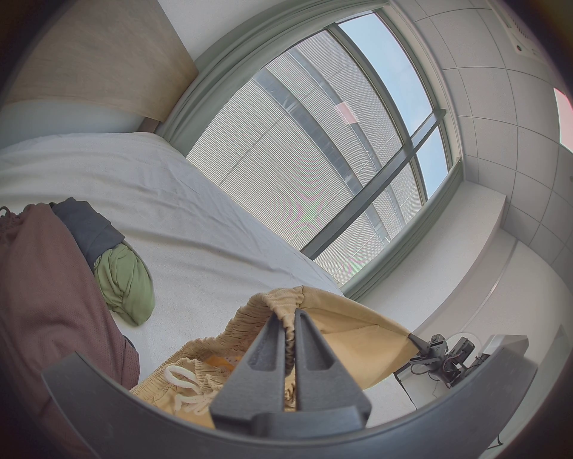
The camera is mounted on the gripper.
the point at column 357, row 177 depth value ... 137.3cm
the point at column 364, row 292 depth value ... 175.1cm
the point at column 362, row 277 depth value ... 166.5cm
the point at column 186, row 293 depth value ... 27.5cm
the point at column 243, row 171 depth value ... 111.2cm
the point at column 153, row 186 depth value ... 40.8cm
